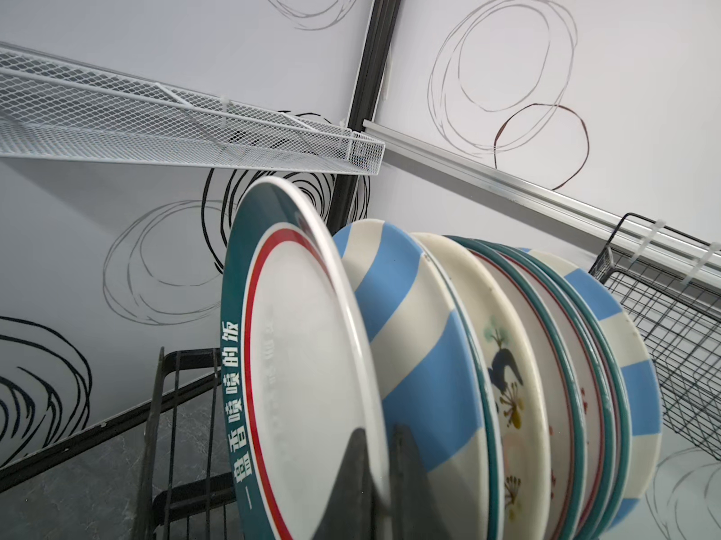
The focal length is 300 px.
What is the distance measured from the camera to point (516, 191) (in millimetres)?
401

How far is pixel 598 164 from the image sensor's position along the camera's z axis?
365 mm

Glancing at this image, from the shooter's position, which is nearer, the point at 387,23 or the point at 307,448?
the point at 307,448

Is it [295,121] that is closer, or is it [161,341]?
[295,121]

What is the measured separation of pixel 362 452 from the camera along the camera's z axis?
0.077m

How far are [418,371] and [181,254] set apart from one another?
43.2 centimetres

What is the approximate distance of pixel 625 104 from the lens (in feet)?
1.108

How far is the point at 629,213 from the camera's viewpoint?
321mm

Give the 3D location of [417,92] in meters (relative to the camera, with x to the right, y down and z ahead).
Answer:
(0.098, -0.281, 0.504)

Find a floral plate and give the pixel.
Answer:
(504, 365)

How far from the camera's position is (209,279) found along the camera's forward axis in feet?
1.615

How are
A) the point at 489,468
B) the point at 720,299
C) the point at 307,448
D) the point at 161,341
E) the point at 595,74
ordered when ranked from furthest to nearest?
the point at 161,341
the point at 595,74
the point at 720,299
the point at 307,448
the point at 489,468

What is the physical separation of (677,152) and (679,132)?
0.020m

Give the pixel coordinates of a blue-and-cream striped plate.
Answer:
(406,326)

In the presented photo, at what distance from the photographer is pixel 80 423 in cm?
44.6

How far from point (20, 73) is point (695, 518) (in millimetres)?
812

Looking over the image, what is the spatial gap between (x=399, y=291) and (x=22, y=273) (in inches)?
16.47

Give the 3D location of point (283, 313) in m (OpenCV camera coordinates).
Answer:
(-0.043, 0.024, 0.177)

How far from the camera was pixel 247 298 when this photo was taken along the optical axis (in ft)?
0.669
